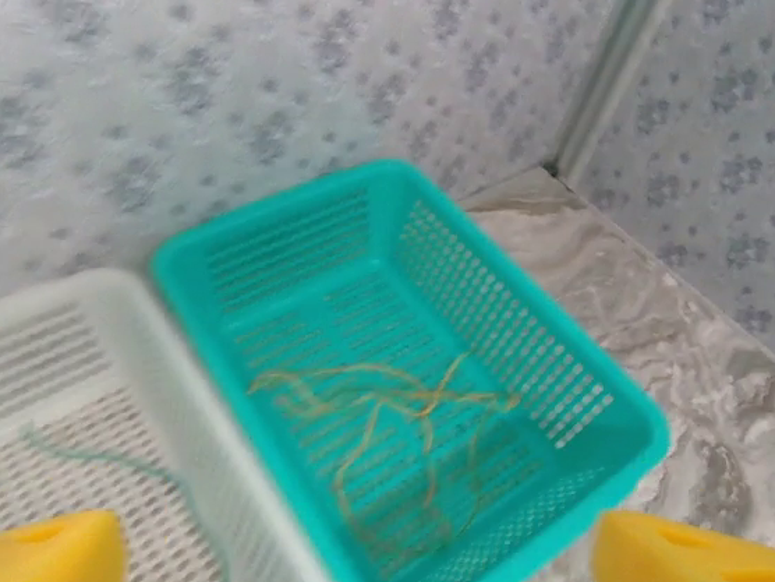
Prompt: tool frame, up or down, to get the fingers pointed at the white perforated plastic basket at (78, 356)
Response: down

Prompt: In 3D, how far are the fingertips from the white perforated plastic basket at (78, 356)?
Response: 42.2 cm

